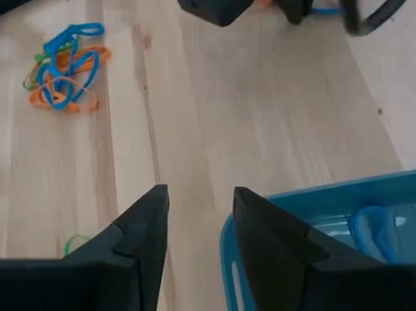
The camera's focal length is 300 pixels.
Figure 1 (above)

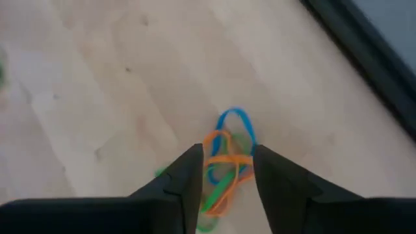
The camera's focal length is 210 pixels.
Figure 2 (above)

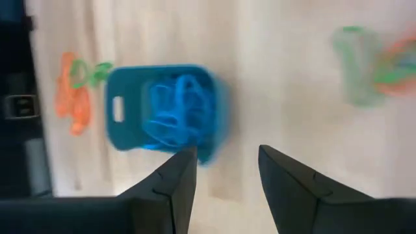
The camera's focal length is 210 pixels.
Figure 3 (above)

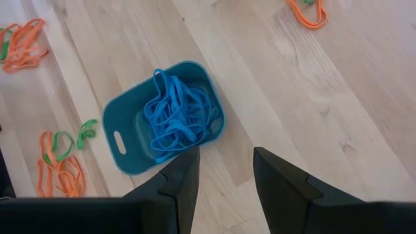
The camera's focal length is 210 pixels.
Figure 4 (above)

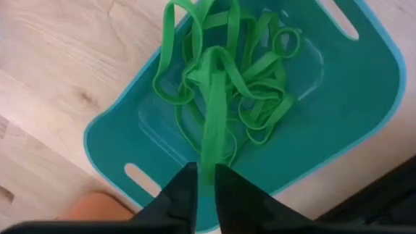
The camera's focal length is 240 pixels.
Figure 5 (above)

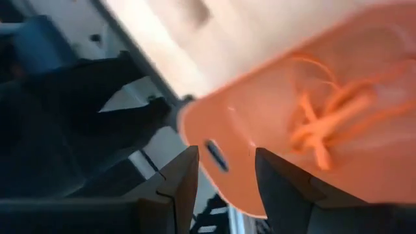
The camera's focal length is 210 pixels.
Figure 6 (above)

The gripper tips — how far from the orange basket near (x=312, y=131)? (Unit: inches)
~3.0 inches
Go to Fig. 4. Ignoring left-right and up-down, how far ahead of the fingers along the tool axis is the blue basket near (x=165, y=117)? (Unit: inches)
~7.0 inches
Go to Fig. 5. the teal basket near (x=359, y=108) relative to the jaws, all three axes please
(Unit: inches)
right: 3.0 inches, up: 1.0 inches, forward: 0.7 inches
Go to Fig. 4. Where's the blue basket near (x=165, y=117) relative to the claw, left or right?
left
